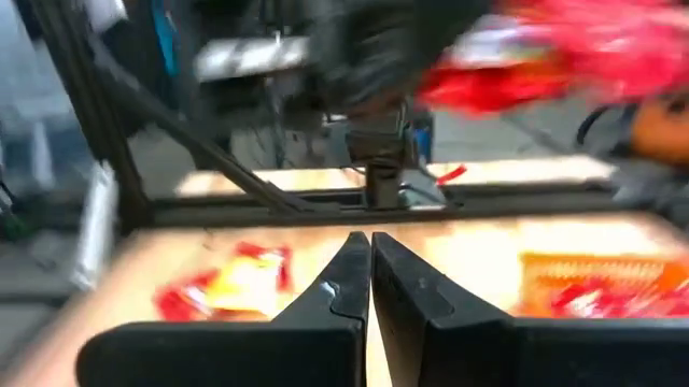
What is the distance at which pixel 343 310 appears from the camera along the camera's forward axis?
0.201 ft

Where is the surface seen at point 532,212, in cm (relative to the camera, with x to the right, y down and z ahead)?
(26.4, 3.0, 48.5)

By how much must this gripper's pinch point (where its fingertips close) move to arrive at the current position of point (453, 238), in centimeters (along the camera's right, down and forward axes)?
(13.4, 4.3, 34.7)

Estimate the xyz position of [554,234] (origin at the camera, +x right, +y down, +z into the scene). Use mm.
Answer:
(275, 57, 451)

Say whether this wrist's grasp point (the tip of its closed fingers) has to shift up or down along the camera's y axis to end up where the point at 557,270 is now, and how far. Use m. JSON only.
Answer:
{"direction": "down", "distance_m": 0.058}

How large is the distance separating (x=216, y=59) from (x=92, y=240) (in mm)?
404

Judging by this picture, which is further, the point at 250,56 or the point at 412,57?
the point at 250,56

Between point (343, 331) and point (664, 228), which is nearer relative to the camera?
point (343, 331)

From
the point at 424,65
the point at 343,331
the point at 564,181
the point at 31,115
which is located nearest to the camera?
the point at 343,331

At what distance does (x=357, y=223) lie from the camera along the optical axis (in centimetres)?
49.3

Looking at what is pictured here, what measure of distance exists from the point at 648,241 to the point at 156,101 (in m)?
0.635

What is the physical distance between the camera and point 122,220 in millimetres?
496

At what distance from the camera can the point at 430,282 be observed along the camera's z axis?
0.241ft

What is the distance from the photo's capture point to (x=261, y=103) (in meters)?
0.163

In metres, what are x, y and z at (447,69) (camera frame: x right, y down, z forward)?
(0.035, -0.041, 0.118)

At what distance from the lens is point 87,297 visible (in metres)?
0.396

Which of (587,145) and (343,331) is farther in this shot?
(587,145)

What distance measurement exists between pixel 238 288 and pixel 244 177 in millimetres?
156

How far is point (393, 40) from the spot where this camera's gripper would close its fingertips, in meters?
0.077

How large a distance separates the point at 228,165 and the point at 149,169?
14.6cm

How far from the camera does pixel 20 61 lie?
7.069 feet

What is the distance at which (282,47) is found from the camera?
0.508 ft

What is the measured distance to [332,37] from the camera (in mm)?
145

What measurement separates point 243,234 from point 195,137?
0.147m

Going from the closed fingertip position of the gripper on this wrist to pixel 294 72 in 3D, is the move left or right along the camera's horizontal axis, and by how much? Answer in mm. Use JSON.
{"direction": "left", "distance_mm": 33}

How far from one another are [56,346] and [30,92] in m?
2.240

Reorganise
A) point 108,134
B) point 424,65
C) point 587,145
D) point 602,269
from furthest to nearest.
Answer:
point 587,145, point 108,134, point 602,269, point 424,65
